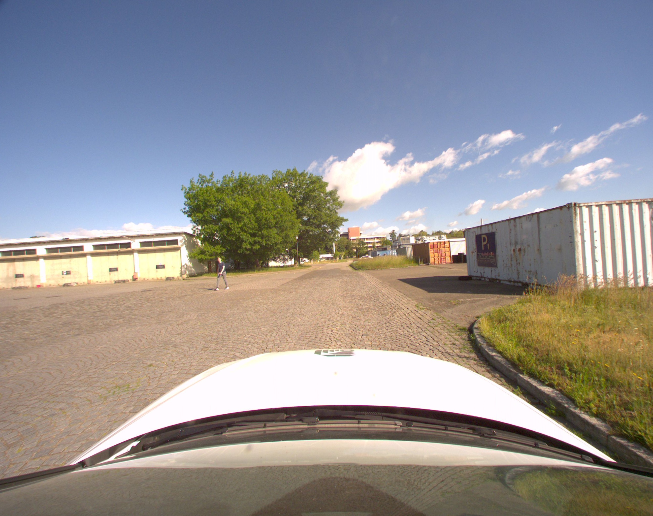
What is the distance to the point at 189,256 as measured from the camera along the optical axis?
2834cm

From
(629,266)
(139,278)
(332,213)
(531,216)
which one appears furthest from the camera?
(332,213)

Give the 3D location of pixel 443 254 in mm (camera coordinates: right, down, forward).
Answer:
(12554, -188, 27341)

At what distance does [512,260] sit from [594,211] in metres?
2.91

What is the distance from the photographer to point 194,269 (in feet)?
104

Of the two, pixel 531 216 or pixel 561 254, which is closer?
pixel 561 254

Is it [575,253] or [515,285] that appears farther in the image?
[515,285]

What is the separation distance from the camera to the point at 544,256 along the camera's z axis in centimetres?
789

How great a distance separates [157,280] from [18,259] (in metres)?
17.7

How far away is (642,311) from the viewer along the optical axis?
3840 millimetres

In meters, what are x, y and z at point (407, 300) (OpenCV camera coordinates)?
(2.58, 1.48, 8.24)

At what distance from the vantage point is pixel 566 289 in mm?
5611

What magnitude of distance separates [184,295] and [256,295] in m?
4.72

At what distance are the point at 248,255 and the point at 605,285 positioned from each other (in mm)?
30783

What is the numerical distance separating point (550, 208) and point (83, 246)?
43.9m

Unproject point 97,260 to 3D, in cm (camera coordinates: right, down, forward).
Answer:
(-2910, 54, 3038)

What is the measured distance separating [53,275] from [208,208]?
22.4 m

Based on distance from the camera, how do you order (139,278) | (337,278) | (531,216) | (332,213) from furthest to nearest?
(332,213) → (139,278) → (337,278) → (531,216)

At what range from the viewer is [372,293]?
32.6 ft

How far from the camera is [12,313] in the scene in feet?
34.7

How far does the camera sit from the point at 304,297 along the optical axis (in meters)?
9.65

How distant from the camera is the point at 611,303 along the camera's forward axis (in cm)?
463
